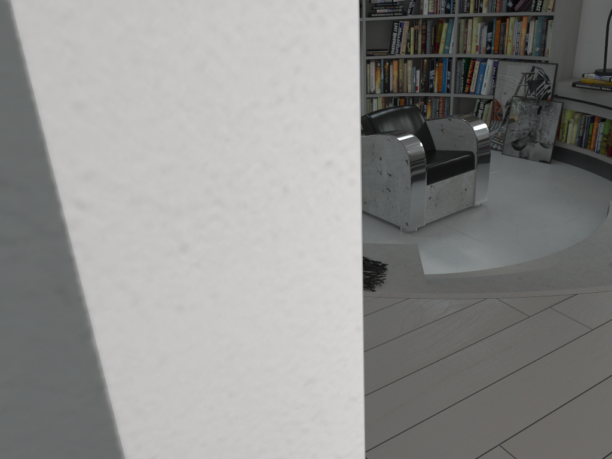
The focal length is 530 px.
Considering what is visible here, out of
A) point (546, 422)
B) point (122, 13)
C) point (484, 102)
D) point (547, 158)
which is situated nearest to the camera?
point (122, 13)

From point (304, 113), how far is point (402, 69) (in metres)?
5.55

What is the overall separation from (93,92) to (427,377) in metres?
1.19

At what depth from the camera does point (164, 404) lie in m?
0.29

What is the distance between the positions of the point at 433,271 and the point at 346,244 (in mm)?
2911

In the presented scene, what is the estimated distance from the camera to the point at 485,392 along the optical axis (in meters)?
1.21

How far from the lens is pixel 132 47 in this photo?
224 millimetres

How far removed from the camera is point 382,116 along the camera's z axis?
391 cm

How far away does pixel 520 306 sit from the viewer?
1512 mm

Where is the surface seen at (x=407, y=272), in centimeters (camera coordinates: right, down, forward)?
(40, 23, 208)

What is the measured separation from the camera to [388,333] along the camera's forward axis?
1430mm

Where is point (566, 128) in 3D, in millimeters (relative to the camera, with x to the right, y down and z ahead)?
(2344, -769, 4771)

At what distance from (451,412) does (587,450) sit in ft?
0.86

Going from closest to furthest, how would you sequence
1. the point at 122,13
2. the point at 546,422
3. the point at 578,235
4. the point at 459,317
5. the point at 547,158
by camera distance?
the point at 122,13, the point at 546,422, the point at 459,317, the point at 578,235, the point at 547,158

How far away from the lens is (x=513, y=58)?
4.97m

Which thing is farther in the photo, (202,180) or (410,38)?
(410,38)

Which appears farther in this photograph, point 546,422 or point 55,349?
point 546,422

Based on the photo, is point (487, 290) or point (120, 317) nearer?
point (120, 317)

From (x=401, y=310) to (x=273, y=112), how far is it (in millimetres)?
1336

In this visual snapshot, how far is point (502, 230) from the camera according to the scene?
3570 millimetres

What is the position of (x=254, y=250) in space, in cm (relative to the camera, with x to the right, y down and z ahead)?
(-3, 2, 29)

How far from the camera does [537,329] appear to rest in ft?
4.63

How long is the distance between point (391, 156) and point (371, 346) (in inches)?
90.3
